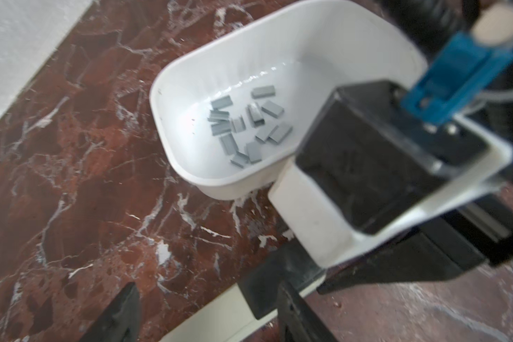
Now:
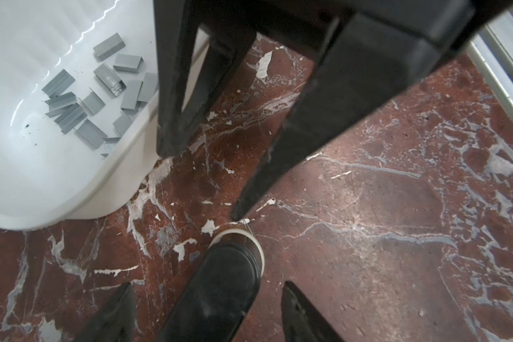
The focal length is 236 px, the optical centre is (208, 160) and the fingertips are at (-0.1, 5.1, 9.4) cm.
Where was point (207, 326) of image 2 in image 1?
[287, 275]
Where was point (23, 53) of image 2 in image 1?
[212, 77]
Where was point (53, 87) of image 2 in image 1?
[217, 103]
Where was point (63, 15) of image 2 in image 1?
[246, 63]
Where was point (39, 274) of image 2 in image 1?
[167, 213]
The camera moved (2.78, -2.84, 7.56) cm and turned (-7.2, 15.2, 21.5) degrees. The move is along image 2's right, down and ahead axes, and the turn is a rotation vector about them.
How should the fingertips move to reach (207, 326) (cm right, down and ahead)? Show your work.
Match in image 1: (287, 275)
Lens distortion: small
Corrected for the turn = (287, 275) rotated by (7.2, -15.2, -21.5) degrees = (248, 213)
Disparity in y = 213 - 326 = -113 px
Pixels from centre = 213 - 160 = 53 px
Depth = (focal length · move down - pixels from centre · move ahead) / disparity = (236 · (-2.84) - 53 · 7.56) / (-113) = (-670.24 - 400.68) / (-113) = -1070.92 / (-113) = 9.5 cm
Right of the camera ≈ 0.0 cm
Down from the camera ≈ 6.3 cm
From the fingertips = (right, down, depth) - fingertips = (0.0, 6.3, 9.5) - (-0.1, 5.1, 9.4) = (0.1, 1.2, 0.1) cm
If I closed now, would that point be between the fingertips? maybe
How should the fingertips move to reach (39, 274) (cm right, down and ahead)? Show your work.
Match in image 1: (167, 213)
Lens distortion: small
Corrected for the turn = (167, 213) rotated by (7.2, -15.2, -21.5) degrees = (120, 210)
Disparity in x = 120 - 39 = 81 px
Pixels from centre = 120 - 208 = -88 px
Depth = (focal length · move right - pixels from centre · move ahead) / disparity = (236 · 2.78 - (-88) · 7.56) / 81 = (656.08 - (-665.28)) / 81 = 1321.36 / 81 = 16.3 cm
Right of the camera ≈ -11.7 cm
Down from the camera ≈ 7.4 cm
From the fingertips = (right, down, depth) - fingertips = (-11.7, 7.4, 16.3) - (-0.1, 5.1, 9.4) = (-11.6, 2.3, 6.9) cm
If I closed now, would that point be between the fingertips? no
